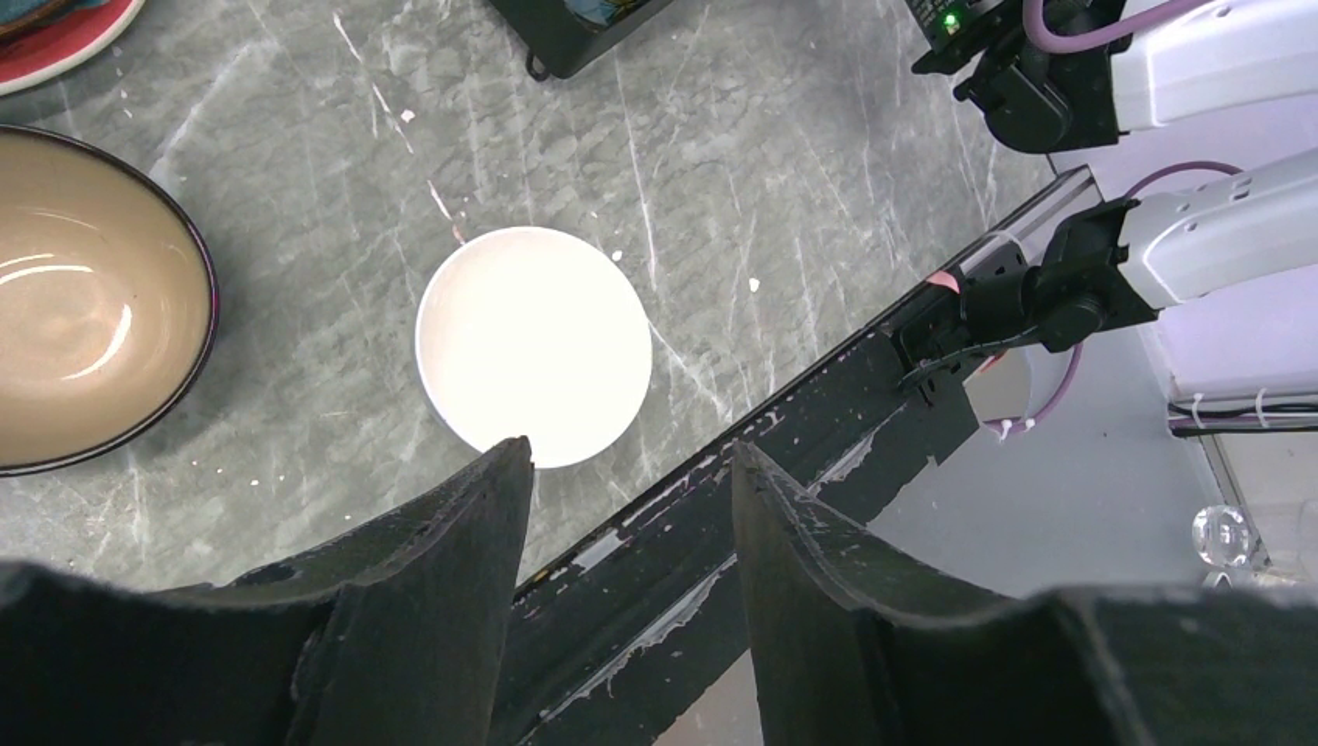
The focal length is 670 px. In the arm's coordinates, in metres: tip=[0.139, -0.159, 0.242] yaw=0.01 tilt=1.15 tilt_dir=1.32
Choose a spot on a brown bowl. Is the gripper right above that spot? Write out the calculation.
Brown bowl: at (108, 272)
Going straight down, the gripper lands at: (423, 485)
Error right in the picture ≈ -0.140 m
Error up in the picture ≈ 0.085 m
Picture right, in the arm's axes = (cos(yaw), sin(yaw)) = (cos(0.01), sin(0.01)) = (1.000, 0.010)
Picture up, in the arm's axes = (-sin(yaw), cos(yaw)) = (-0.010, 1.000)
Move = error right * picture right + error up * picture up = -0.140 * (1.000, 0.010) + 0.085 * (-0.010, 1.000) = (-0.141, 0.084) m
Target = tip + move = (0.139, -0.159) + (-0.141, 0.084) = (-0.002, -0.075) m
Length of the move = sqrt((-0.141)^2 + 0.084^2) = 0.164 m
Lined up (within 0.02 m)? 0.164 >= 0.02, so no
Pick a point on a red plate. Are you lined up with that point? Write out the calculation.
Red plate: at (61, 45)
Going straight down, the gripper lands at: (423, 485)
Error right in the picture ≈ -0.164 m
Error up in the picture ≈ 0.175 m
Picture right, in the arm's axes = (cos(yaw), sin(yaw)) = (cos(0.01), sin(0.01)) = (1.000, 0.010)
Picture up, in the arm's axes = (-sin(yaw), cos(yaw)) = (-0.010, 1.000)
Move = error right * picture right + error up * picture up = -0.164 * (1.000, 0.010) + 0.175 * (-0.010, 1.000) = (-0.166, 0.173) m
Target = tip + move = (0.139, -0.159) + (-0.166, 0.173) = (-0.027, 0.014) m
Length of the move = sqrt((-0.166)^2 + 0.173^2) = 0.240 m
Lined up (within 0.02 m)? 0.240 >= 0.02, so no
